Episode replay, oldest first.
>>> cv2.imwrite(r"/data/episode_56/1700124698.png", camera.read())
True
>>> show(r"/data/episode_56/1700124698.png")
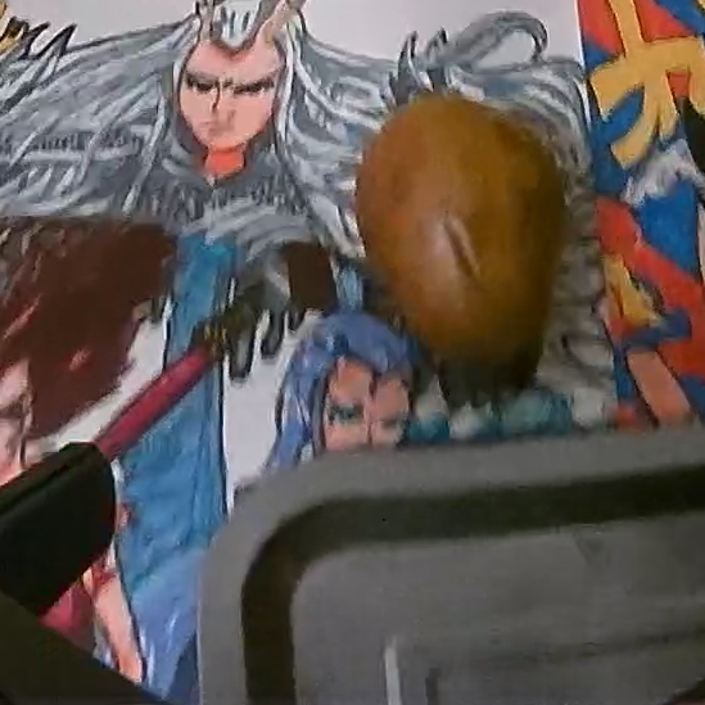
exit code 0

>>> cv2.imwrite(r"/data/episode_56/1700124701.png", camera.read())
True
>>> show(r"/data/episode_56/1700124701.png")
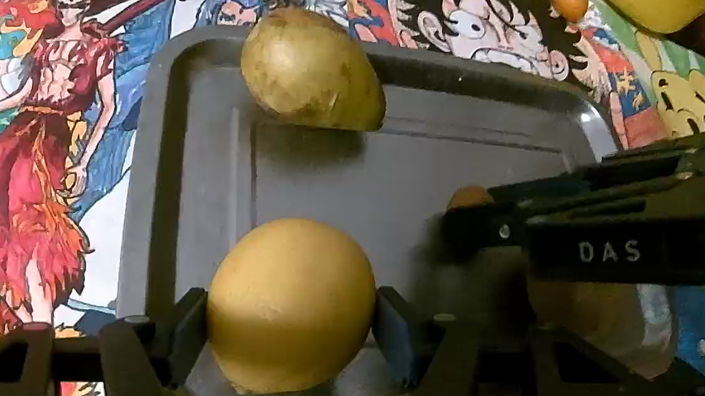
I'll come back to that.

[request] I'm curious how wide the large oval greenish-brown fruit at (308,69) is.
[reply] Maybe 6 centimeters.
